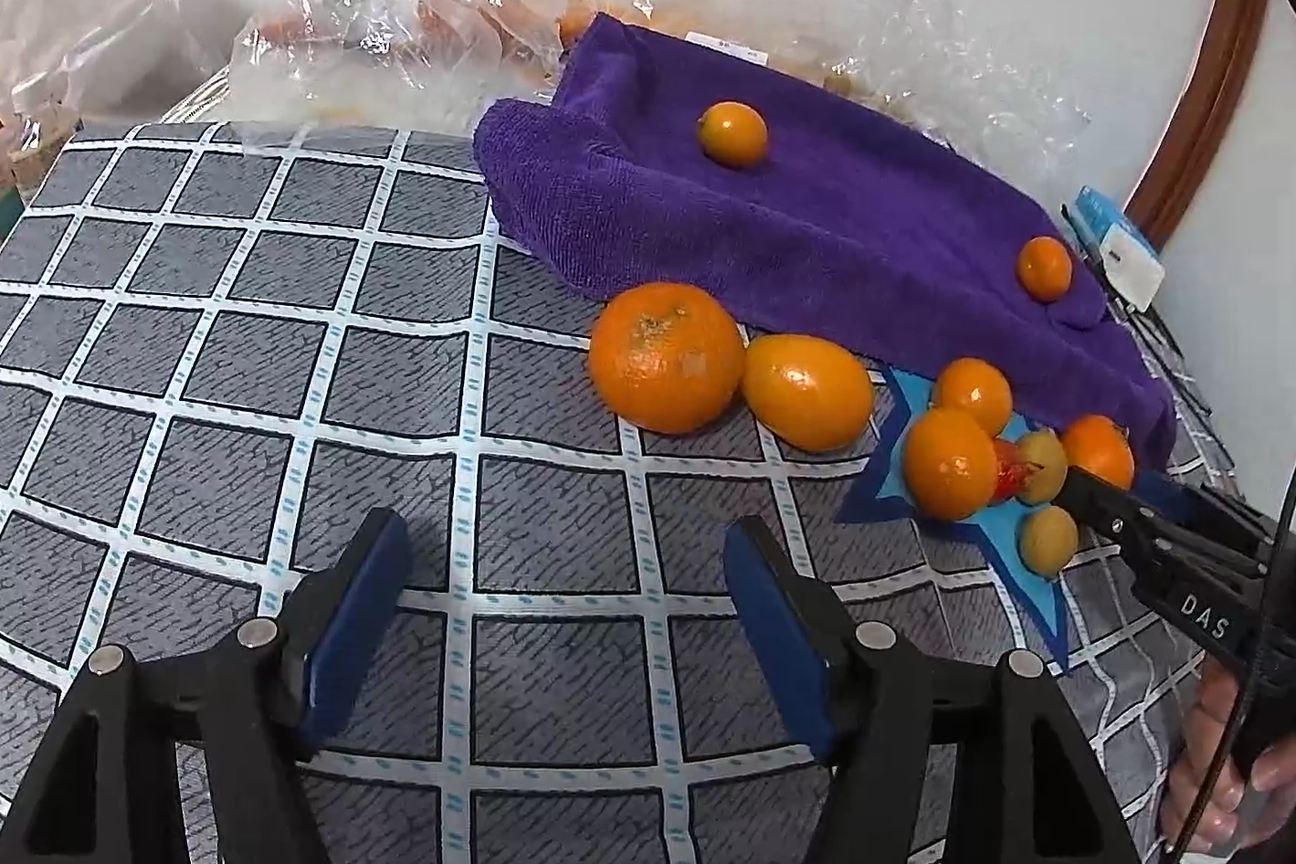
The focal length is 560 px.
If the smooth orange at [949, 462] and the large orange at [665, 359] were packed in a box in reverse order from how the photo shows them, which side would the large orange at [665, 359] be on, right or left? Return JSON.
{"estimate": "right"}
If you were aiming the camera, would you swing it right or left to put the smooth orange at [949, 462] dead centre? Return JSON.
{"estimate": "right"}
